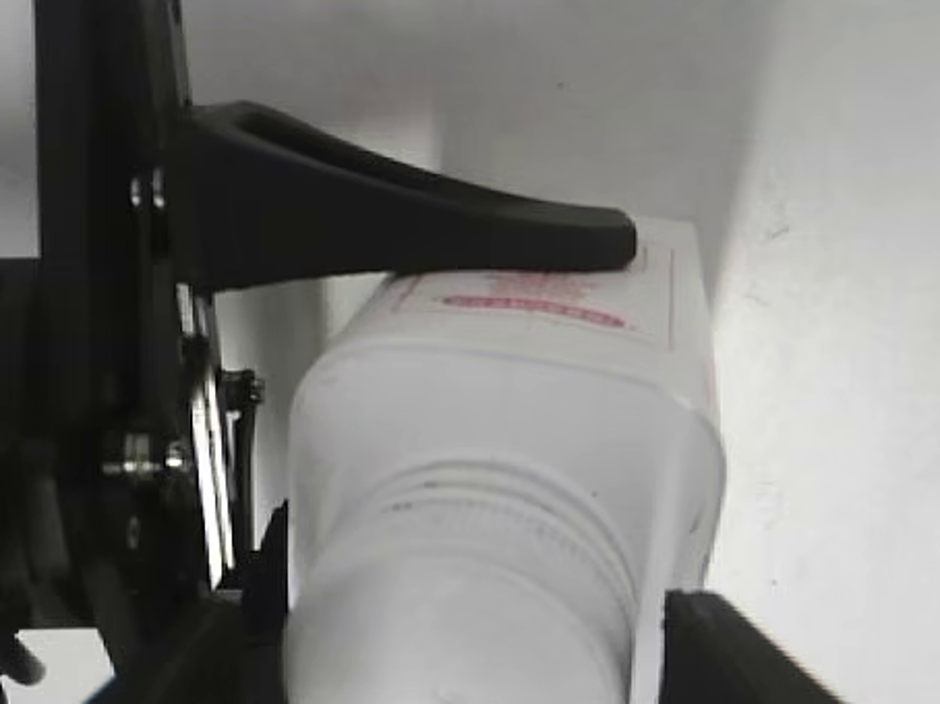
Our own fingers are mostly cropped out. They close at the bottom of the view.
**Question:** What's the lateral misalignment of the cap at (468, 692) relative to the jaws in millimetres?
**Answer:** Right 2 mm.

